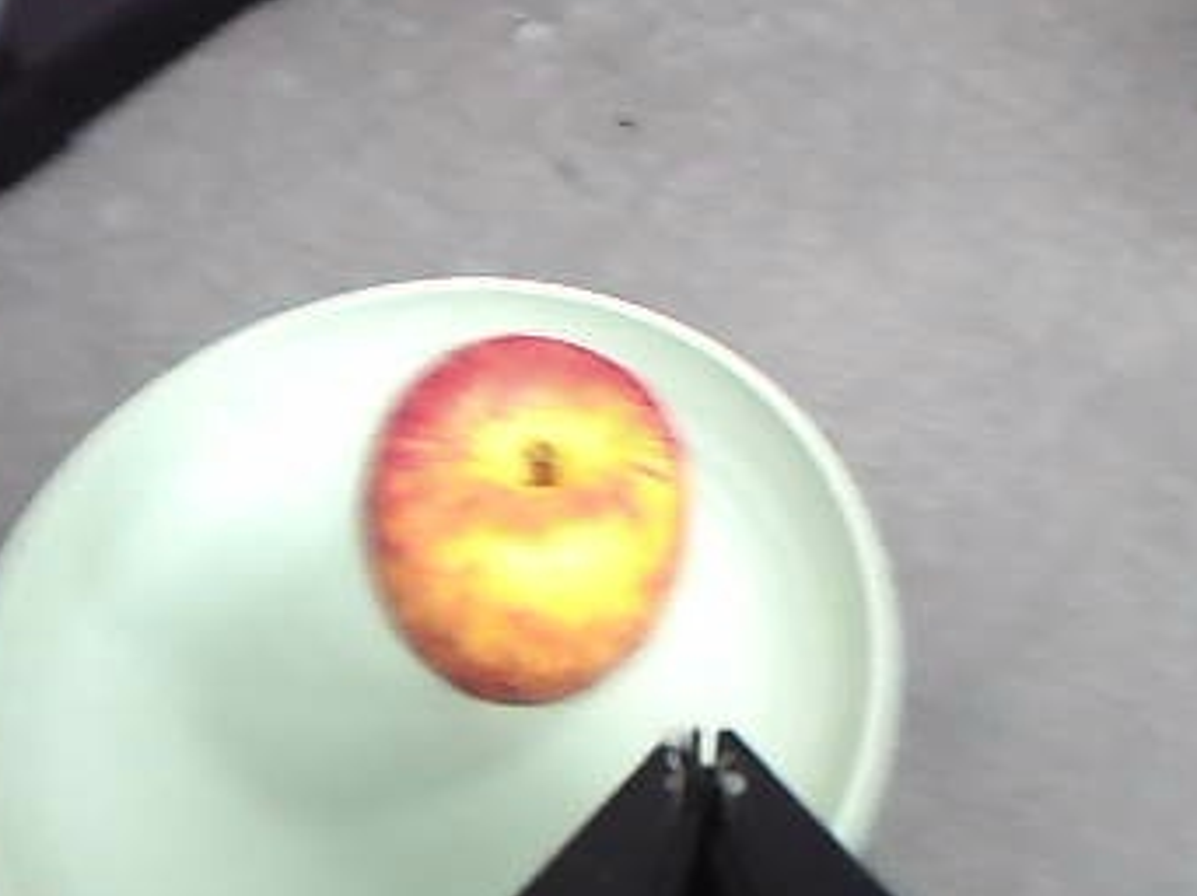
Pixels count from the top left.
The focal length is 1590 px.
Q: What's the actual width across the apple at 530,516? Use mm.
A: 67
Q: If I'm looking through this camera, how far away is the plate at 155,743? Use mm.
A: 356
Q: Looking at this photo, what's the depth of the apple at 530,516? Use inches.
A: 12.3
